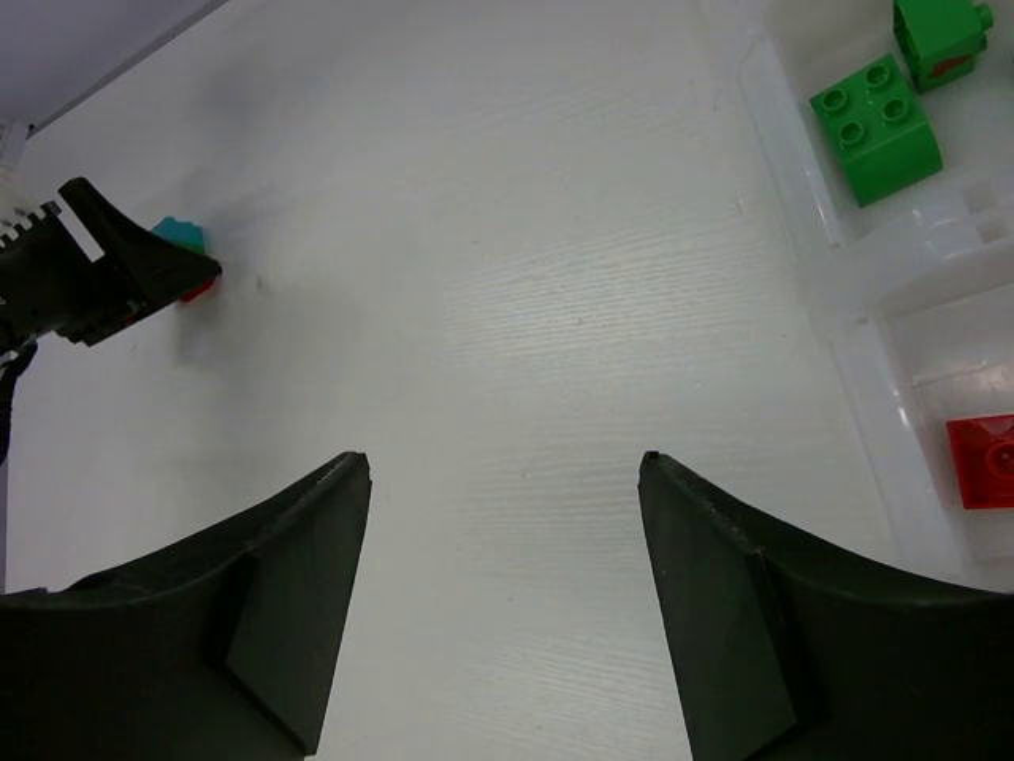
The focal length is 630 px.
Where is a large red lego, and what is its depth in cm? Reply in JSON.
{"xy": [979, 439], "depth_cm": 21.5}
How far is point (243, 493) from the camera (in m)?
0.48
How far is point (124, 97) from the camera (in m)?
0.63
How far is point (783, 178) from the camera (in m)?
0.24
